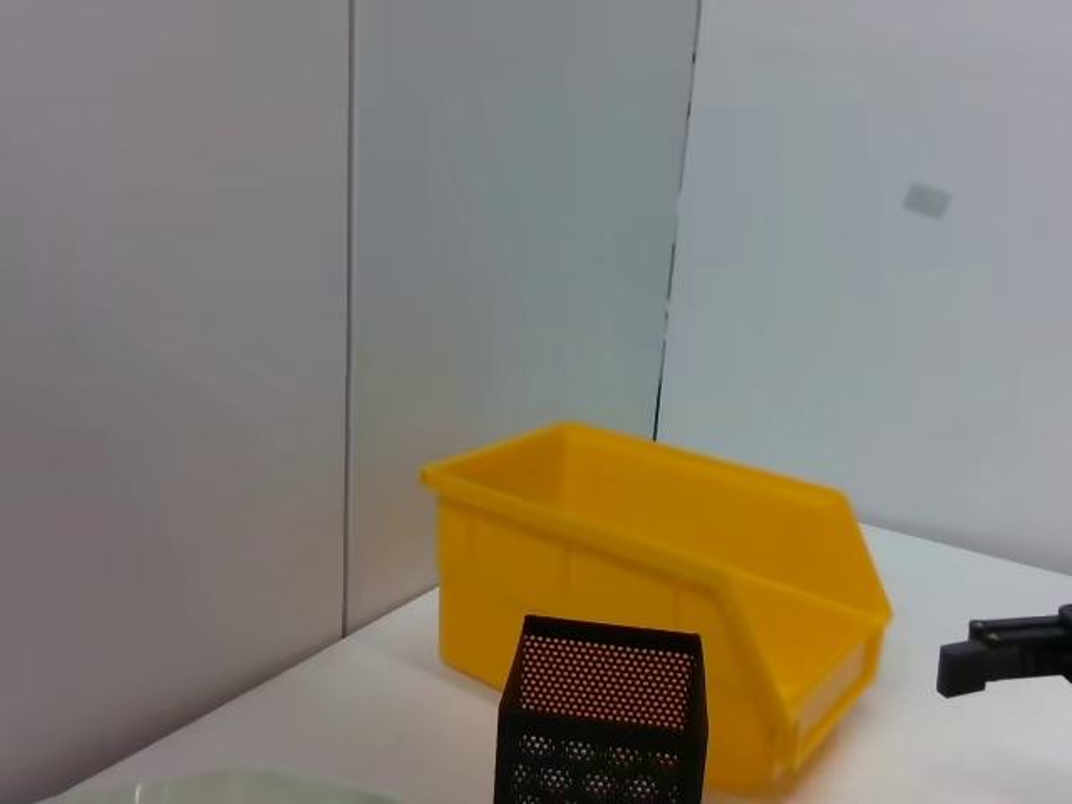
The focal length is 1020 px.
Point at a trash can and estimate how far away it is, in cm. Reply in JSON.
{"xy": [670, 561], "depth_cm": 46.2}
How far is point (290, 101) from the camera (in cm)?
49.7
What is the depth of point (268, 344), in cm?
51.5
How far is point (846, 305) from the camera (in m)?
0.828
